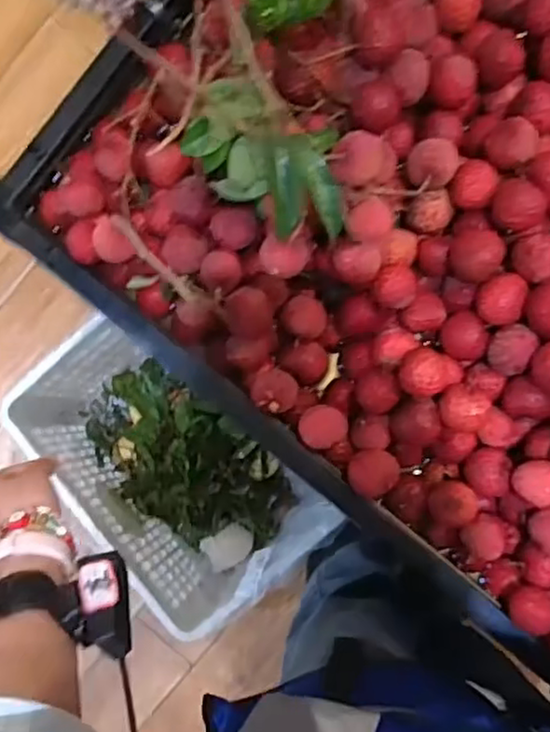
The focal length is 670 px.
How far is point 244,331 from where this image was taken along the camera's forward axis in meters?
0.468

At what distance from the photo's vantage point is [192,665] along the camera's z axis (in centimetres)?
116.1

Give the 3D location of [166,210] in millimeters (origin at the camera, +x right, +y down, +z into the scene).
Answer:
(-77, -108, 484)

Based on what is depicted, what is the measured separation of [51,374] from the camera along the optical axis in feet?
3.367

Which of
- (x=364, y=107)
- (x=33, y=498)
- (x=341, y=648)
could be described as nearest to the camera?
(x=364, y=107)

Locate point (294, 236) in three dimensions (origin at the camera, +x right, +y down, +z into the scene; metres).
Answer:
(0.011, -0.080, 0.430)

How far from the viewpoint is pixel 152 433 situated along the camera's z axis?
3.538 feet

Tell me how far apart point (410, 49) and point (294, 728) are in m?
0.408

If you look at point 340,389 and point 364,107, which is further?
point 340,389

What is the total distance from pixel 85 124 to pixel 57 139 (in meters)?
0.024

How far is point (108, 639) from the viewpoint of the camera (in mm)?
418

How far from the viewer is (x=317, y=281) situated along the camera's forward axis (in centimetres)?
52.3

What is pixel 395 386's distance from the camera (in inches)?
18.35

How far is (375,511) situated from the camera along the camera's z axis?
481 millimetres

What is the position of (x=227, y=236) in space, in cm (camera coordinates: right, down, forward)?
(-3.2, -8.6, 46.1)

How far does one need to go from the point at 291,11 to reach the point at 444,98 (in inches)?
5.33

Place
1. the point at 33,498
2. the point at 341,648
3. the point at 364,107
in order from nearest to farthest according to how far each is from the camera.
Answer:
the point at 364,107
the point at 33,498
the point at 341,648

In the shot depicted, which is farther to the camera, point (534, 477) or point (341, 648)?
point (341, 648)

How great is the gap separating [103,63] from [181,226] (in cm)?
14.6

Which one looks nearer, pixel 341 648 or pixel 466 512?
pixel 466 512

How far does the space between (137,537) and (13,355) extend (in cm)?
46.4

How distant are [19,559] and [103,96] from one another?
0.340m

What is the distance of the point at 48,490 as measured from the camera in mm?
519
